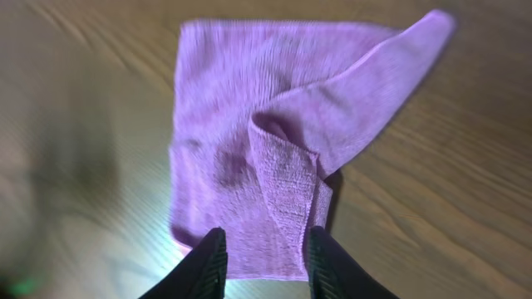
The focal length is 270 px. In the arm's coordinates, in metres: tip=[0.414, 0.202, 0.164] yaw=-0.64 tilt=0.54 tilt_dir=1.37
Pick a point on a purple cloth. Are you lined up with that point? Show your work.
Purple cloth: pixel (294, 87)
Spot straight below the gripper: (307, 195)
Error right in the picture ≈ -0.012 m
Error up in the picture ≈ 0.105 m
Picture right, in the arm's axes = (cos(yaw), sin(yaw)) = (cos(-0.64), sin(-0.64)) = (0.802, -0.597)
Picture up, in the arm's axes = (-sin(yaw), cos(yaw)) = (0.597, 0.802)
Move = error right · picture right + error up · picture up = -0.012 · (0.802, -0.597) + 0.105 · (0.597, 0.802) = (0.053, 0.091) m
New position = tip + move = (0.414, 0.202) + (0.053, 0.091) = (0.467, 0.293) m
Length of the move = √(0.053² + 0.091²) = 0.105 m
Lined up (within 0.02 m)? 0.105 ≥ 0.02, so no
